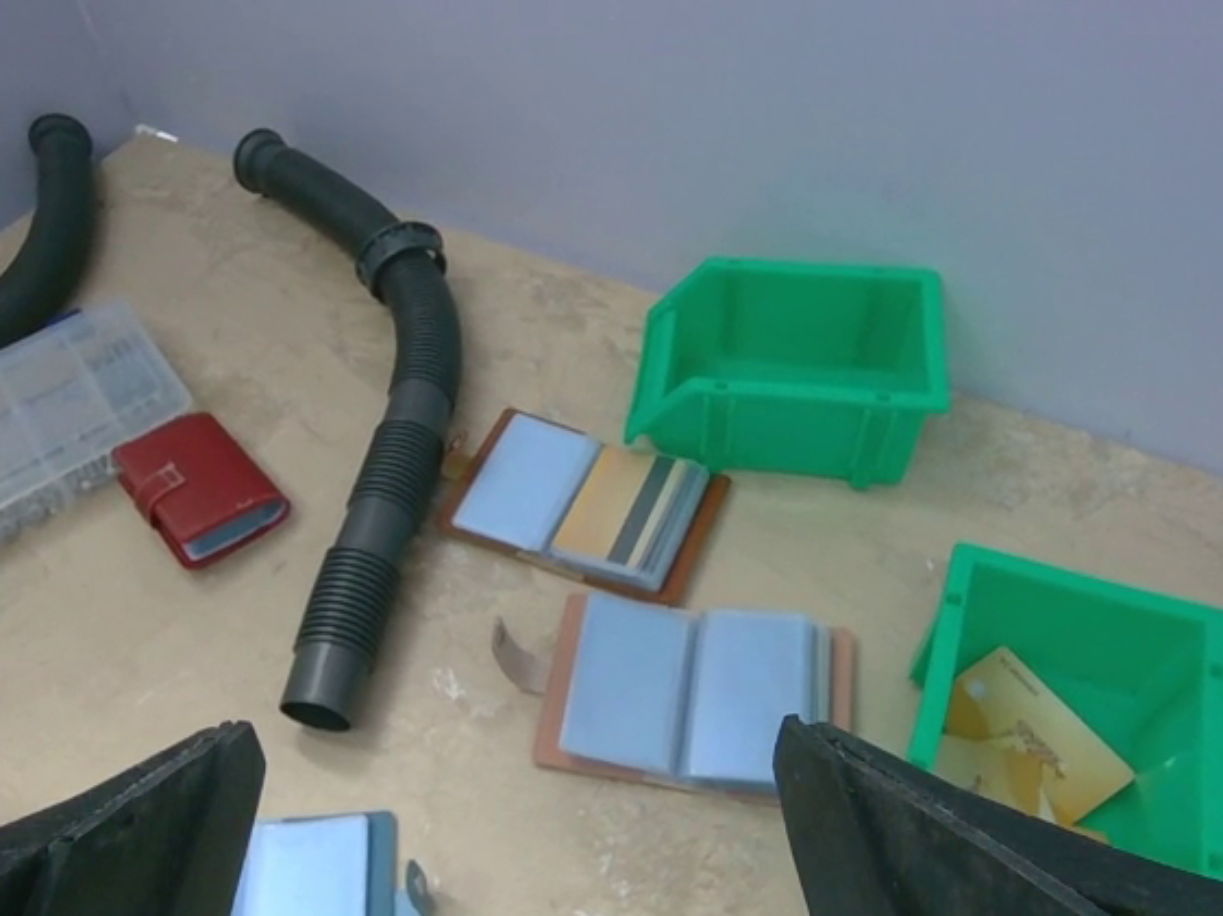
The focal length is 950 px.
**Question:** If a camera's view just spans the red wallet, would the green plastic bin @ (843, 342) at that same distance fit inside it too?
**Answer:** no

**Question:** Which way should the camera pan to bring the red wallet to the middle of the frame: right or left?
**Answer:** left

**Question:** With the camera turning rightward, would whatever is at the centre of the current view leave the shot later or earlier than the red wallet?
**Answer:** later

